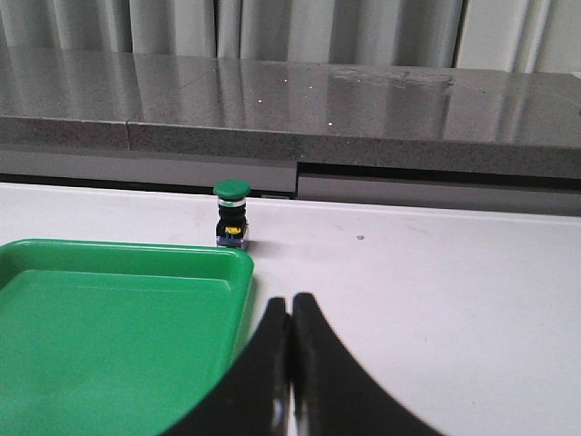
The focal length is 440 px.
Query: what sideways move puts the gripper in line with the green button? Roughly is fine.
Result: Left: 0.06m.
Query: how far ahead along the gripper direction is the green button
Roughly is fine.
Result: ~0.34m.
